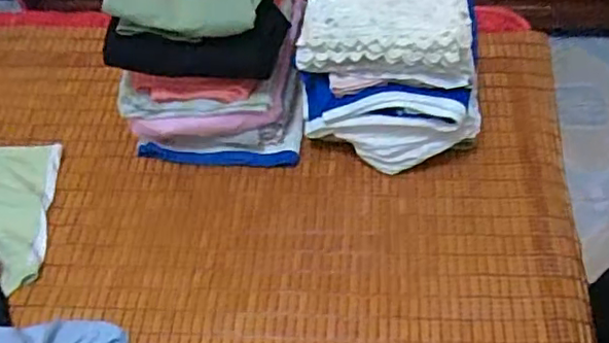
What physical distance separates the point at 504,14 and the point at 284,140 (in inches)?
23.83

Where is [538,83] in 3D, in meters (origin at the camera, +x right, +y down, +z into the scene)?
(0.434, -0.162, 1.122)

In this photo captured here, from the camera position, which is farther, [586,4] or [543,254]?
[586,4]

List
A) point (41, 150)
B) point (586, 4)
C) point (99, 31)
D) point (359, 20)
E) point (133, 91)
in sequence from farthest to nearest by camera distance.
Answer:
point (586, 4) → point (99, 31) → point (41, 150) → point (133, 91) → point (359, 20)

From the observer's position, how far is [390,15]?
0.85 meters

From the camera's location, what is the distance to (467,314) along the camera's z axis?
0.84 m

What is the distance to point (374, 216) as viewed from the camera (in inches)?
36.92

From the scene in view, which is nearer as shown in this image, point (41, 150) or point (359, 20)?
point (359, 20)

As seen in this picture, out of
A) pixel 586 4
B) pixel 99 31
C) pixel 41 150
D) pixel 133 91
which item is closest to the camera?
pixel 133 91

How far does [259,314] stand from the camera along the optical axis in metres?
0.87

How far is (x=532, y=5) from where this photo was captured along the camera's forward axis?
6.416 feet

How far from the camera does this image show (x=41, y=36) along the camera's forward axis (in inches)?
48.34

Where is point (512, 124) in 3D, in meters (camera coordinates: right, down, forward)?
(0.354, -0.080, 1.034)

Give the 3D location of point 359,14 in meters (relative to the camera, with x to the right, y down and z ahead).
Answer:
(0.077, -0.216, 0.851)

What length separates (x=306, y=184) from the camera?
39.03 inches

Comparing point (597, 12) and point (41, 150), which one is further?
point (597, 12)

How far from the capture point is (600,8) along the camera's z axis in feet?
6.36

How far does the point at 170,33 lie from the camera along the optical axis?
2.814ft

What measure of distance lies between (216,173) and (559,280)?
541mm

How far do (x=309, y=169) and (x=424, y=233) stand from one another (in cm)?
21.3

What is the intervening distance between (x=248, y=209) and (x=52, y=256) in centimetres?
28.8

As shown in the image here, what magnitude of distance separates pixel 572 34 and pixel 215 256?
1.57 m

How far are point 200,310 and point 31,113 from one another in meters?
0.49
